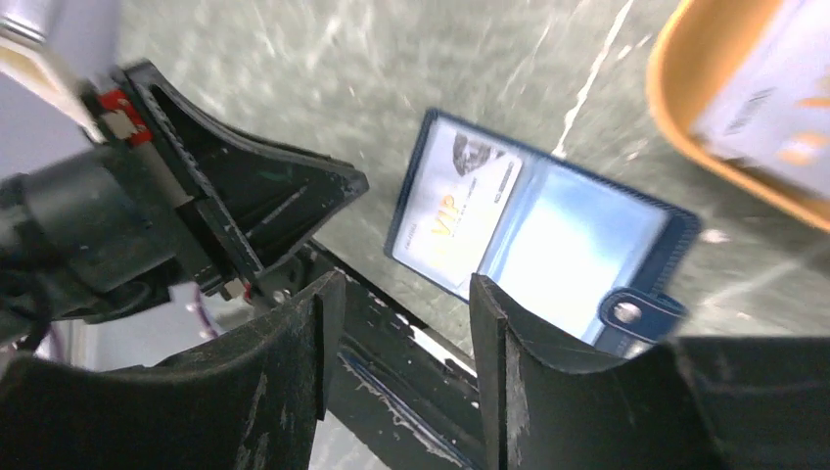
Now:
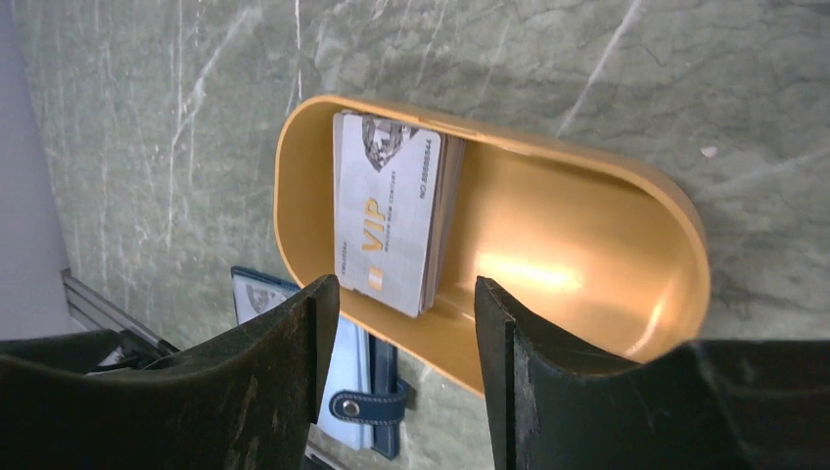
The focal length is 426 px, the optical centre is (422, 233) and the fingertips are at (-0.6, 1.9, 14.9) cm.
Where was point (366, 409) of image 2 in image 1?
[646, 318]
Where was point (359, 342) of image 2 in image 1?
[647, 234]
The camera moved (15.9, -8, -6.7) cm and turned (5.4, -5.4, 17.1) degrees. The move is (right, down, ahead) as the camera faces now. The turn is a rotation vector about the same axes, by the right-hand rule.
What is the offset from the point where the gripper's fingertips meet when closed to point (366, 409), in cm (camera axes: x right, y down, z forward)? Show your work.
Same point in image 1: (646, 318)
Lens distortion: small
Corrected for the turn = (646, 318) rotated by (-5.4, 5.4, -17.1) degrees = (727, 284)
Disparity in x = 727 − 366 = 361 px
Pixels from centre = 727 − 422 = 305 px
Depth = (focal length × move right − pixels from centre × move ahead) ÷ disparity = (426 × 15.9 − 305 × (-6.7)) ÷ 361 = (6773.4 − (-2043.5)) ÷ 361 = 8816.9 ÷ 361 = 24.4 cm
Right of the camera = (x − centre x) × depth ÷ focal length = (366 − 422) × 24.4 ÷ 426 = -3.2 cm
Down from the camera = (y − centre y) × depth ÷ focal length = (409 − 233) × 24.4 ÷ 426 = 10.1 cm
Offset = (right, down, depth) − fingertips = (-3.2, 10.1, 24.4) − (-0.6, 1.9, 14.9) = (-2.6, 8.2, 9.5) cm
Is that point where the fingertips would close? no
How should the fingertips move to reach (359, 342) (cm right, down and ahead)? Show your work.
Same point in image 1: (647, 234)
Lens distortion: small
Corrected for the turn = (647, 234) rotated by (-5.4, 5.4, -17.1) degrees = (696, 199)
Disparity in x = 696 − 359 = 337 px
Pixels from centre = 696 − 422 = 274 px
Depth = (focal length × move right − pixels from centre × move ahead) ÷ disparity = (426 × 15.9 − 274 × (-6.7)) ÷ 337 = (6773.4 − (-1835.8)) ÷ 337 = 8609.2 ÷ 337 = 25.5 cm
Right of the camera = (x − centre x) × depth ÷ focal length = (359 − 422) × 25.5 ÷ 426 = -3.8 cm
Down from the camera = (y − centre y) × depth ÷ focal length = (342 − 233) × 25.5 ÷ 426 = 6.5 cm
Offset = (right, down, depth) − fingertips = (-3.8, 6.5, 25.5) − (-0.6, 1.9, 14.9) = (-3.2, 4.6, 10.6) cm
Is that point where the fingertips would close? no
